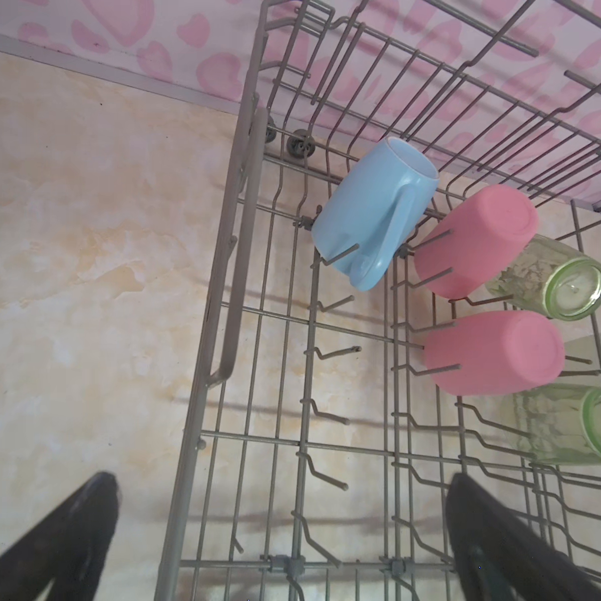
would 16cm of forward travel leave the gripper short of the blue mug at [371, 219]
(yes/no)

Yes.

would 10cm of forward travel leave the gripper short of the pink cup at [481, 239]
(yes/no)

Yes.

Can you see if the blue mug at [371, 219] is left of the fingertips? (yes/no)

No.

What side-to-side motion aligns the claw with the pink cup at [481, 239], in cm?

18.9 right

